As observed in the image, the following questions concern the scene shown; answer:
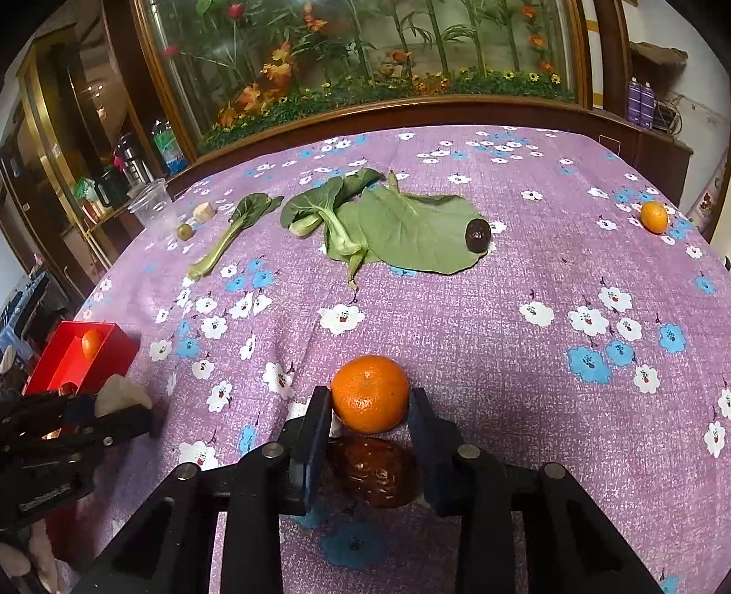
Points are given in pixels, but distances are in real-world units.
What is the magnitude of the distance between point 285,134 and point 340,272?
3.686 ft

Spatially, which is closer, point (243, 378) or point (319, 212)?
point (243, 378)

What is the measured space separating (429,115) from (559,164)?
0.839 m

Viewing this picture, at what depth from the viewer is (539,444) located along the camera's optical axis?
0.322ft

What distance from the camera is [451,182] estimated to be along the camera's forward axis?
0.283 metres

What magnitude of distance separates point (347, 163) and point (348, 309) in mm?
286

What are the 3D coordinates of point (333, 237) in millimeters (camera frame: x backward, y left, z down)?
(-218, 24, -45)

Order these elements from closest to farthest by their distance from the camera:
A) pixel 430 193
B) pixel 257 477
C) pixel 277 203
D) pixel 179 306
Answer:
pixel 257 477 < pixel 179 306 < pixel 430 193 < pixel 277 203

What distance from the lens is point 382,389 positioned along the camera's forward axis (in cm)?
10.8

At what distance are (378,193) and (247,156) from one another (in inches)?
46.07

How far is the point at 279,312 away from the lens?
186mm

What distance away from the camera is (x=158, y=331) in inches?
8.32

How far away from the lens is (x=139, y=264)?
0.350 meters

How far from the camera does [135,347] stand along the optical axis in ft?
0.662

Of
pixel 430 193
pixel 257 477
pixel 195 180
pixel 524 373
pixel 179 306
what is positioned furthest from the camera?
pixel 195 180

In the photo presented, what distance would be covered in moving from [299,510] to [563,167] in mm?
414

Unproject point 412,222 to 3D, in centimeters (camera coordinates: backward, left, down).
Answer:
(-22.8, -3.7, -6.1)

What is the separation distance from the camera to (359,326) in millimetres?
166

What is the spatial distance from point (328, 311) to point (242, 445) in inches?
3.67

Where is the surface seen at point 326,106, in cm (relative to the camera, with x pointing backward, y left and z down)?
(-101.9, 16.1, -79.2)

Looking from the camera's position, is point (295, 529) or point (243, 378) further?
point (243, 378)

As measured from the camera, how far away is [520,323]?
14.5cm
